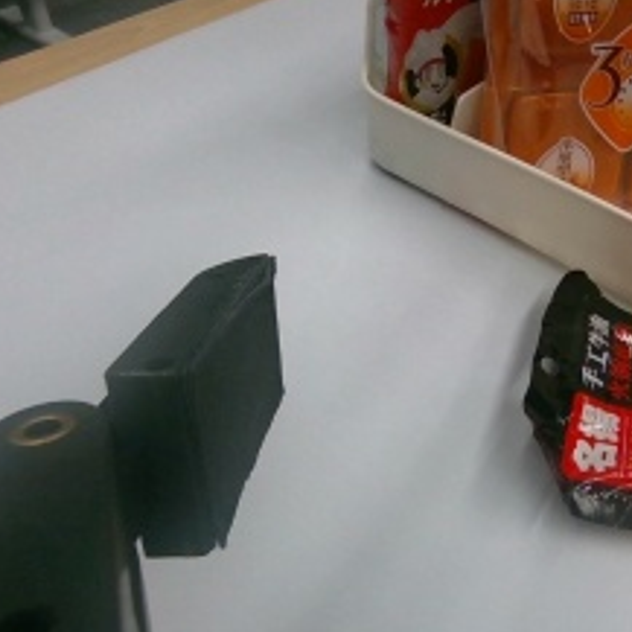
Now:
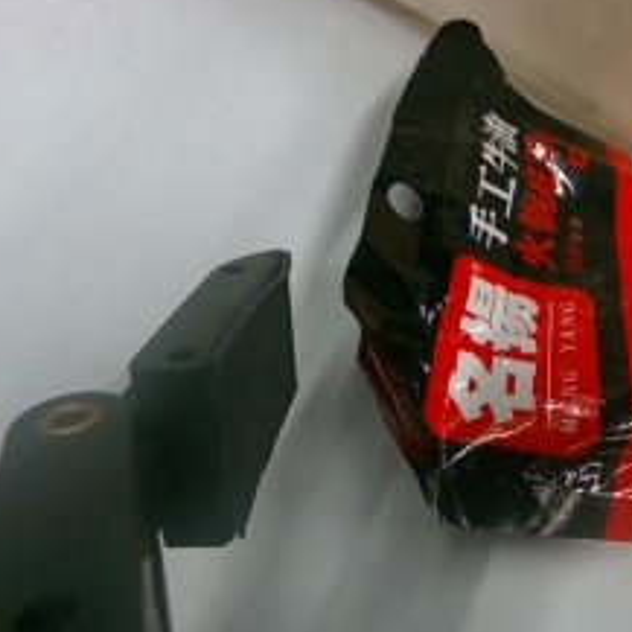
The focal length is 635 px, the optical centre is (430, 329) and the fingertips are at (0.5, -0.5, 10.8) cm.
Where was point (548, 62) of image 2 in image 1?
[627, 284]
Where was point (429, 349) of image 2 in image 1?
[562, 437]
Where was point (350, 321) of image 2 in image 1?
[529, 424]
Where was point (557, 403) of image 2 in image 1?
[627, 464]
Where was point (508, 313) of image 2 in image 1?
[603, 421]
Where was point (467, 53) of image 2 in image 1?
[580, 285]
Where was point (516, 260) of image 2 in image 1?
[608, 395]
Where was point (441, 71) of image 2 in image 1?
[566, 295]
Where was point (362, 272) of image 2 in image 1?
[531, 400]
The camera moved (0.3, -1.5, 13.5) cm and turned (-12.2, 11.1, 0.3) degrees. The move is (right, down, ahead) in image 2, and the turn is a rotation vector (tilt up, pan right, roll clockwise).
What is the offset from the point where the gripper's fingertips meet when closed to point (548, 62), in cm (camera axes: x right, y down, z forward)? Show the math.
In image 1: (627, 284)
Lens distortion: small
Corrected for the turn = (627, 284) rotated by (12.2, -11.1, -0.3) degrees = (502, 147)
Parallax in y = 147 − 62 = 85 px
Pixels from centre = 147 − 329 = -182 px
Depth = (focal length × move down − pixels from centre × move ahead) / parallax = (635 × (-1.5) − (-182) × 13.5) / 85 = (-952.5 − (-2457)) / 85 = 1504.5 / 85 = 17.7 cm
Right of the camera = (x − centre x) × depth / focal length = (548 − 430) × 17.7 / 635 = 3.3 cm
Down from the camera = (y − centre y) × depth / focal length = (62 − 329) × 17.7 / 635 = -7.4 cm
From the fingertips = (right, down, depth) − fingertips = (3.3, -7.4, 17.7) − (0.5, -0.5, 10.8) = (2.8, -6.9, 6.9) cm
Would the fingertips close on that exact spot? no
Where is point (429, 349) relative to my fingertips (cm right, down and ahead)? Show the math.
In image 1: (562, 437)
Lens distortion: too large to triangulate
Depth by eye ≈ 11.5 cm
Right of the camera = (x − centre x) × depth / focal length = (429 − 430) × 11.5 / 635 = 0.0 cm
Down from the camera = (y − centre y) × depth / focal length = (349 − 329) × 11.5 / 635 = 0.4 cm
From the fingertips = (right, down, depth) − fingertips = (0.0, 0.4, 11.5) − (0.5, -0.5, 10.8) = (-0.5, 0.9, 0.7) cm
Would the fingertips close on that exact spot? maybe
